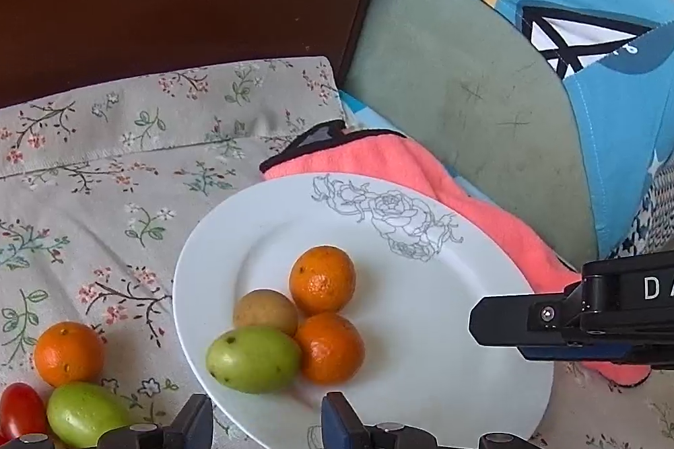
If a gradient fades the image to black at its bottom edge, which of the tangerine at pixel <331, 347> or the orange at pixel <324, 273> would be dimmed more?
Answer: the tangerine
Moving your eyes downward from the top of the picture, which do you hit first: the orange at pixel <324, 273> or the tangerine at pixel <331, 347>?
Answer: the orange
